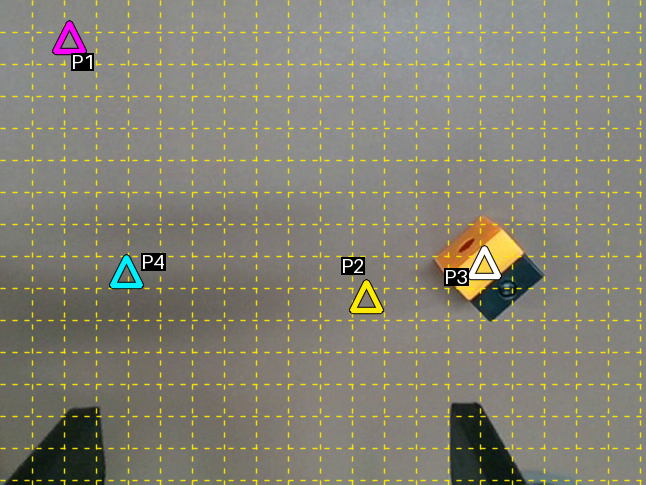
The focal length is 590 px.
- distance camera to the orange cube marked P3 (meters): 0.578
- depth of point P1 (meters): 0.601
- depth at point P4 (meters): 0.659
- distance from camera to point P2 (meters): 0.667
